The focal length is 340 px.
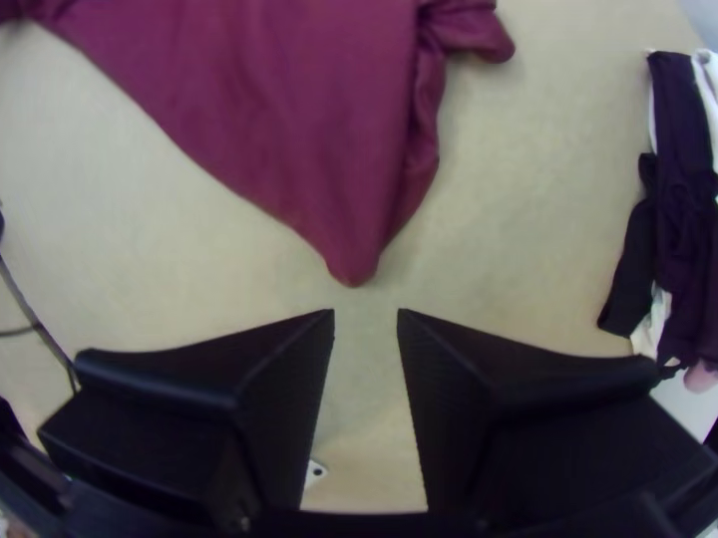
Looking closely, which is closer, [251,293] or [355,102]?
[355,102]

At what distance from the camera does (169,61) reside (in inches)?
6.74

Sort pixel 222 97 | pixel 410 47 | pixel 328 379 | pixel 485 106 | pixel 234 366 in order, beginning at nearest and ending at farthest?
pixel 234 366, pixel 410 47, pixel 222 97, pixel 485 106, pixel 328 379

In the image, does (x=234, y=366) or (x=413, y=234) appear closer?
(x=234, y=366)

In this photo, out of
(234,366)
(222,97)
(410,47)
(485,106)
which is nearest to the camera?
(234,366)

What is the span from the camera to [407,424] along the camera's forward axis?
9.72 inches

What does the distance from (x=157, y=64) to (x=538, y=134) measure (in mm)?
275

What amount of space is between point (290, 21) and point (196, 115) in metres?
0.082

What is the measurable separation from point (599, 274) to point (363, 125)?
0.727ft

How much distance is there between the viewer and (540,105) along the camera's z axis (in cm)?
20.3

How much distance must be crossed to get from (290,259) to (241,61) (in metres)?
0.131

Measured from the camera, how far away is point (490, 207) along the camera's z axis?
216 mm

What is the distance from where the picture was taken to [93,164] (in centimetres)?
19.6

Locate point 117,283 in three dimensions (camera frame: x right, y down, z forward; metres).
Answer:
(-0.184, 0.017, 0.214)

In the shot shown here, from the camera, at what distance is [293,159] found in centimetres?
18.3

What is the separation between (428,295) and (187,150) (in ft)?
0.608

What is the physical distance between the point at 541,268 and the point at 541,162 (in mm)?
77

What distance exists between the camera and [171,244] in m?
0.211

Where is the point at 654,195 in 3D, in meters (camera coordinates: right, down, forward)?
(0.251, -0.053, 0.205)

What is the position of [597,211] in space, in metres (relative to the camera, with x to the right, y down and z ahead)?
(0.189, -0.040, 0.221)

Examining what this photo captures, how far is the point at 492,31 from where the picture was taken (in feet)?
0.526

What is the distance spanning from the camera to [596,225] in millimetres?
223

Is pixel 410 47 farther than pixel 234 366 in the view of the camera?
Yes
